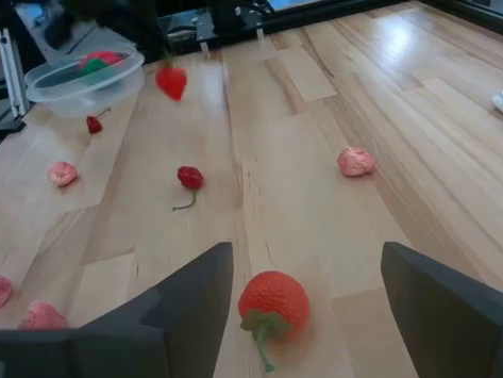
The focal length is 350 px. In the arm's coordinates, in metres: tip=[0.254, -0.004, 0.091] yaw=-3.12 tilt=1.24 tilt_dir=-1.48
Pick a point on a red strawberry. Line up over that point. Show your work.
Red strawberry: pixel (273, 301)
Going straight down, the gripper lands: below the image
Offset right in the image: about -0.029 m
Offset up in the image: about 0.035 m
Image right, in the arm's axes = (cos(yaw), sin(yaw)) = (cos(-3.12), sin(-3.12)) = (-1.000, -0.022)
Image up, in the arm's axes = (-sin(yaw), cos(yaw)) = (0.022, -1.000)
Move = offset right * image right + offset up * image up = -0.029 * (-1.000, -0.022) + 0.035 * (0.022, -1.000) = (0.030, -0.034) m
Target = tip + move = (0.254, -0.004) + (0.030, -0.034) = (0.284, -0.038) m
Distance to move = sqrt(0.030^2 + (-0.034)^2) = 0.045 m
Lined up before the move (within 0.02 m)? 0.045 >= 0.02, so no
